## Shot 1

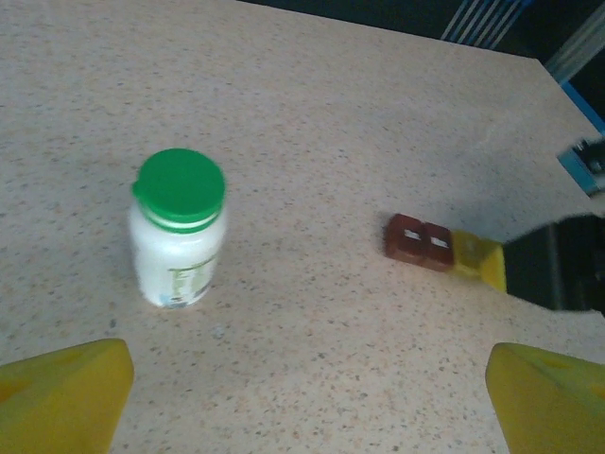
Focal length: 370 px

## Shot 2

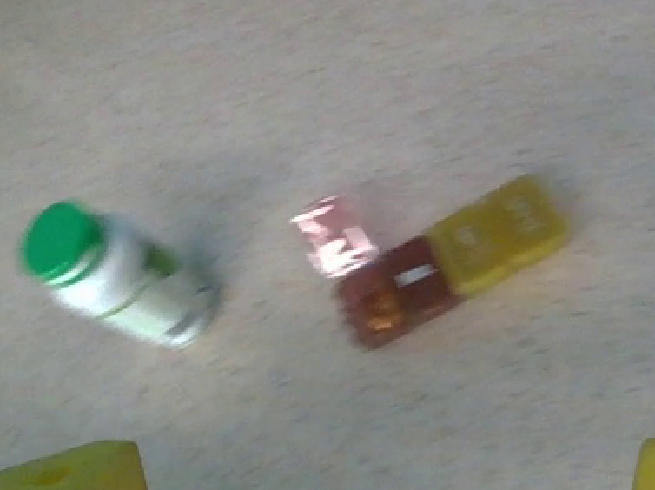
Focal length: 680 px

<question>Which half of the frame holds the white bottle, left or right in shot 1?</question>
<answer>left</answer>
